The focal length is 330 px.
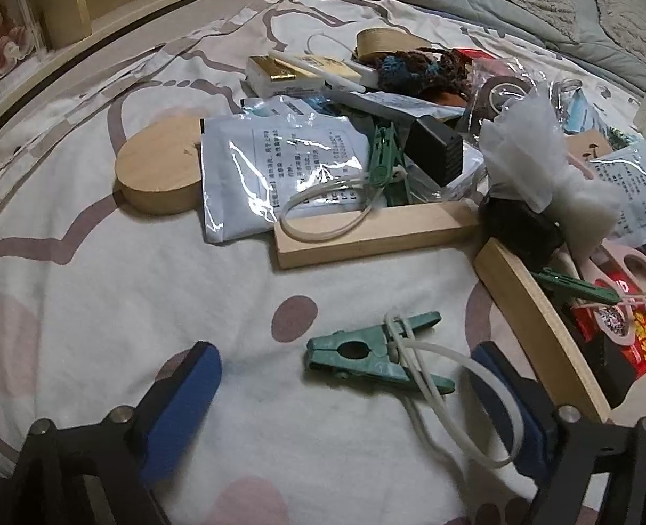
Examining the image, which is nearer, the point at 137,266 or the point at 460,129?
the point at 137,266

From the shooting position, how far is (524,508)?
7.4 centimetres

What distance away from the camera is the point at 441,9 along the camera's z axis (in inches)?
21.90

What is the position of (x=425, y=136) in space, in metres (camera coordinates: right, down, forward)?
(0.049, -0.061, 0.145)

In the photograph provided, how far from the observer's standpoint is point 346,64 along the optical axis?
22.9cm

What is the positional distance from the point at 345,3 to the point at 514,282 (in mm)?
463

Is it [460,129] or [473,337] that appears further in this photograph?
[460,129]

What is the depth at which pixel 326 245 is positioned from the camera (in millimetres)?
130

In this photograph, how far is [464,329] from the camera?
12.0cm

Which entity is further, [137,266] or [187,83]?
[187,83]

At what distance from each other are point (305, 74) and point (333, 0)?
0.321 metres

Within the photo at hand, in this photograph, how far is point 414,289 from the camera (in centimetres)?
13.0

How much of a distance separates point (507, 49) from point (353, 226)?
1.490ft

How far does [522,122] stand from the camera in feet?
0.353

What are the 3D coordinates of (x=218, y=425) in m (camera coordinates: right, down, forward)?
(-0.035, 0.053, 0.093)

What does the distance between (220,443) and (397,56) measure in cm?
26.9

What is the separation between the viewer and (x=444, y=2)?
1.773 feet

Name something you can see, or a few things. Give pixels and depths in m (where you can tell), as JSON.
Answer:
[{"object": "patterned sheet", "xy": [81, 317], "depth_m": 0.105}, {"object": "green clip", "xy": [379, 355], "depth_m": 0.104}, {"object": "long wooden block", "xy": [379, 235], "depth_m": 0.135}, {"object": "curved wooden strip", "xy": [539, 323], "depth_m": 0.110}, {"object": "heart-shaped wooden block", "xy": [158, 168], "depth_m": 0.141}, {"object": "clear printed packet", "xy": [273, 168]}]
